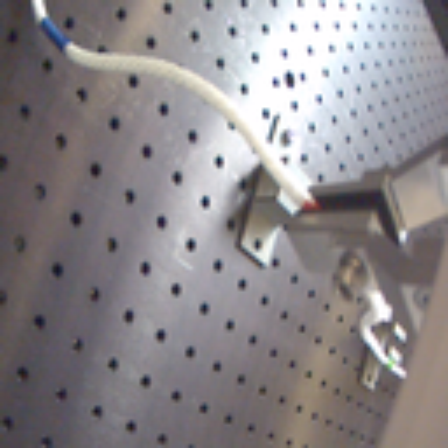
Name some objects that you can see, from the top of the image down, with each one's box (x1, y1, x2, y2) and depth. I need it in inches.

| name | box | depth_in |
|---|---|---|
| metal bracket | [238, 116, 312, 266] | 10.5 |
| metal bracket | [360, 329, 388, 392] | 14.6 |

